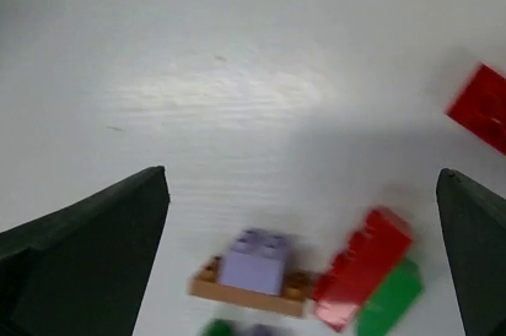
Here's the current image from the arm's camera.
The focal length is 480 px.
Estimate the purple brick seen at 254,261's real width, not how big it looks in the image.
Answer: Approximately 3.3 cm
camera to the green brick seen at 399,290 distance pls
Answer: Approximately 24.6 cm
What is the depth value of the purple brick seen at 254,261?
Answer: Approximately 25.4 cm
